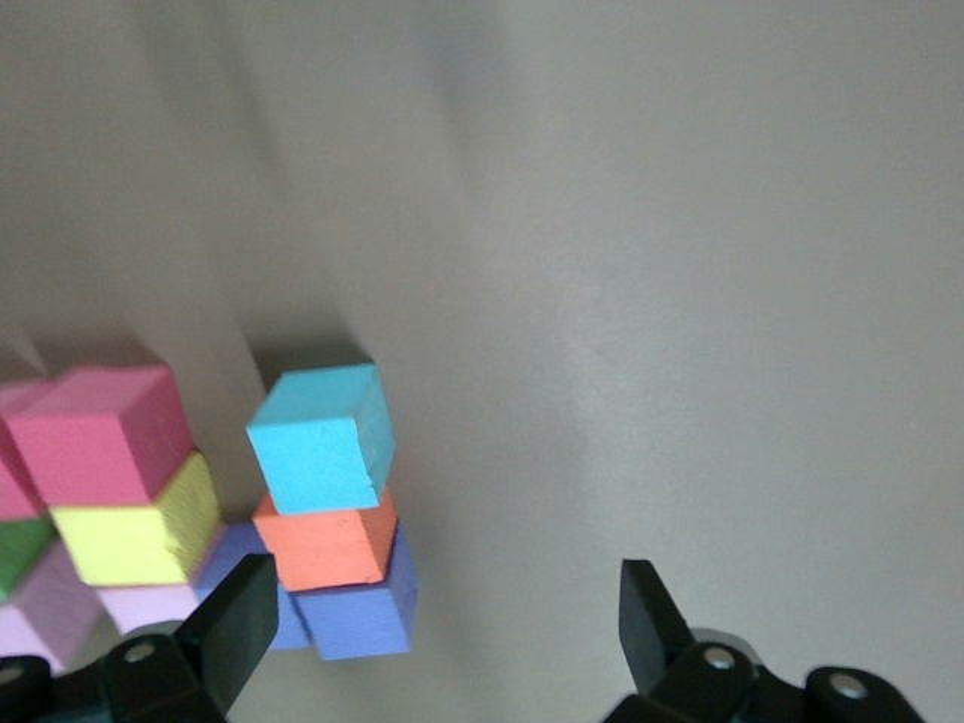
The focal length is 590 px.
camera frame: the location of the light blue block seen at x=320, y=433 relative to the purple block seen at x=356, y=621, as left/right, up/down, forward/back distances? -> left: 5 mm, then up: 125 mm, then back: 62 mm
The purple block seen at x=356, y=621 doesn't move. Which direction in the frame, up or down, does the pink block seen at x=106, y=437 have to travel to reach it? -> down
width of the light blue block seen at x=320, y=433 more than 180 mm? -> no
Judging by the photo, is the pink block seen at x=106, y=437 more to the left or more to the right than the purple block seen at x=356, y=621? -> left
